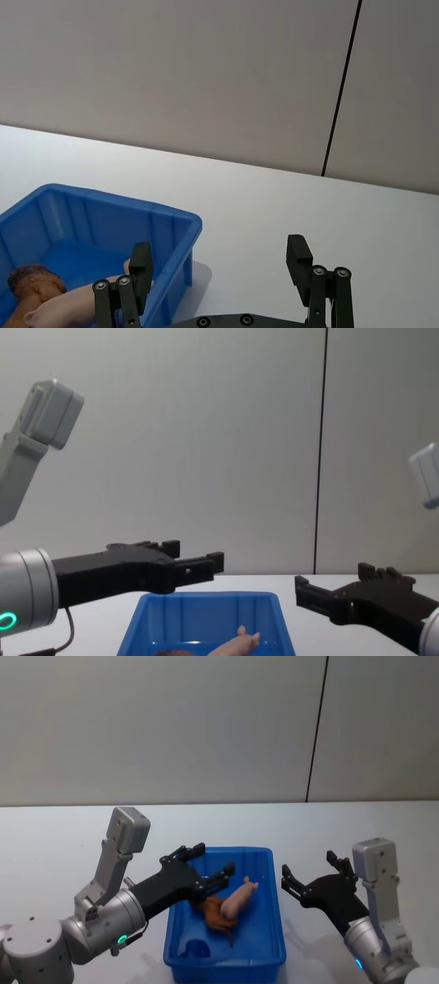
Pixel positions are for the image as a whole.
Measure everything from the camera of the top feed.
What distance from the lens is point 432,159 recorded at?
448mm

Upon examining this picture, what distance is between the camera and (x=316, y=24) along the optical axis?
412 mm

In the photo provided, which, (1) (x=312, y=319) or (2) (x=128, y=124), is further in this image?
(2) (x=128, y=124)

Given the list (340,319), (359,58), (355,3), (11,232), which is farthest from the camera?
(359,58)

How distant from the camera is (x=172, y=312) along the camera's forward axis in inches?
11.00

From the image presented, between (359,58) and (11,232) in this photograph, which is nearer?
(11,232)

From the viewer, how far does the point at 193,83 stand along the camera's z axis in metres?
0.491

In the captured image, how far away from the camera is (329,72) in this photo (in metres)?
0.434

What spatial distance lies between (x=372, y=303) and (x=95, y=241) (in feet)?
0.933

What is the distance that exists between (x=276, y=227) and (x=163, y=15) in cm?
32.9

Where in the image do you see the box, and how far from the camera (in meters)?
[113,207], 0.313 meters

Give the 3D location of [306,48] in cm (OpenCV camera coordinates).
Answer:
(11.4, -15.2, 42.8)

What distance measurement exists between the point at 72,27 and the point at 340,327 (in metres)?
0.540

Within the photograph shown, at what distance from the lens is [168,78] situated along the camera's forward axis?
0.497 meters

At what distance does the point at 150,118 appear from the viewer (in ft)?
1.761

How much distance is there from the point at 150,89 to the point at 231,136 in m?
0.149

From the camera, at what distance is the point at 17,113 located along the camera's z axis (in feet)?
1.978

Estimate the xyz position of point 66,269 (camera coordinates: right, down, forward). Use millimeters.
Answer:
(-155, 108, 322)

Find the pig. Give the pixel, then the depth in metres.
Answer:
[71,306], 0.231 metres

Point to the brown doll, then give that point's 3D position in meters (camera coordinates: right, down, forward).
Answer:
[25, 285], at (-0.161, 0.102, 0.262)
